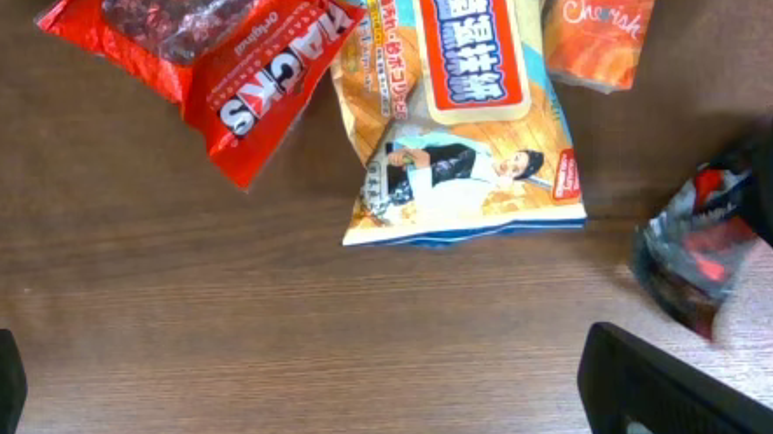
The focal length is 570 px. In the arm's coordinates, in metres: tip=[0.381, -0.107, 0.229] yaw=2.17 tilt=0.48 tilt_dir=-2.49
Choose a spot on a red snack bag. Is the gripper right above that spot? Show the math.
Red snack bag: at (182, 6)
Spot straight below the gripper: (312, 224)
Error right in the picture ≈ -0.069 m
Error up in the picture ≈ 0.117 m
Picture right, in the arm's axes = (cos(yaw), sin(yaw)) = (cos(2.17), sin(2.17)) = (-0.564, 0.826)
Picture up, in the arm's axes = (-sin(yaw), cos(yaw)) = (-0.826, -0.564)
Move = error right × picture right + error up × picture up = -0.069 × (-0.564, 0.826) + 0.117 × (-0.826, -0.564) = (-0.058, -0.123) m
Target = tip + move = (0.381, -0.107) + (-0.058, -0.123) = (0.323, -0.230) m
Length of the move = √((-0.058)² + (-0.123)²) = 0.136 m
Lined up (within 0.02 m)? 0.136 ≥ 0.02, so no
